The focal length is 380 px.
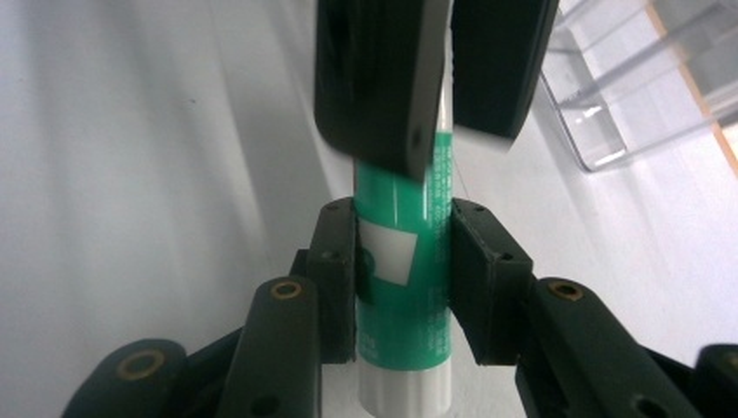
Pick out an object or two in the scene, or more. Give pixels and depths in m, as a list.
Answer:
- glue stick (404, 288): 0.087 m

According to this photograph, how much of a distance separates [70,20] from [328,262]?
0.12 metres

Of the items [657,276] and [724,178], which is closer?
[657,276]

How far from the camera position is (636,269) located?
0.685 feet

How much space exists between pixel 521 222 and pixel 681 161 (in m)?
0.19

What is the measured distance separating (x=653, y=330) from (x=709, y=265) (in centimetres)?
9.0

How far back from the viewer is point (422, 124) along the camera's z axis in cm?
6.3

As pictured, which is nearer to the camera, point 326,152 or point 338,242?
point 338,242

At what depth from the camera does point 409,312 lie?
3.46 inches

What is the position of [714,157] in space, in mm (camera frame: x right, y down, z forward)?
(282, -41, 306)

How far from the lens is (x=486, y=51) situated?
98 millimetres

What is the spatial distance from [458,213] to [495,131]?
0.095ft

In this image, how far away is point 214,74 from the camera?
134 mm

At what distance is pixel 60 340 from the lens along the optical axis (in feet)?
0.30

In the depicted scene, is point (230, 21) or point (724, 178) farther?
point (724, 178)

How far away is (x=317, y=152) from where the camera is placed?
0.14m

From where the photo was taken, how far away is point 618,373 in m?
0.05

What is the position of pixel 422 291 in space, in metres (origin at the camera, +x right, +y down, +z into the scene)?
(0.012, 0.019, 0.088)
